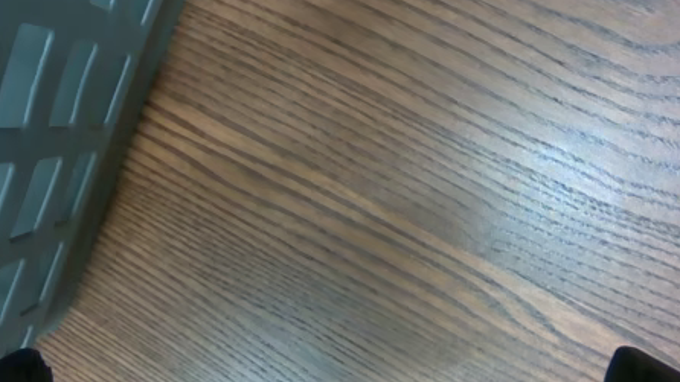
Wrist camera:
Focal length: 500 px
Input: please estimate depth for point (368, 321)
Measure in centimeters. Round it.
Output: 21 centimeters
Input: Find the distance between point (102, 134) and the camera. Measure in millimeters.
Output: 198 millimeters
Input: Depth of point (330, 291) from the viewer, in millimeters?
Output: 216 millimeters
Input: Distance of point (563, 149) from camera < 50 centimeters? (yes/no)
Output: yes
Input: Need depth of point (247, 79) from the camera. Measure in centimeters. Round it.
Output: 21 centimeters
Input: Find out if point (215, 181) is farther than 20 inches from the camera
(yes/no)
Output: no
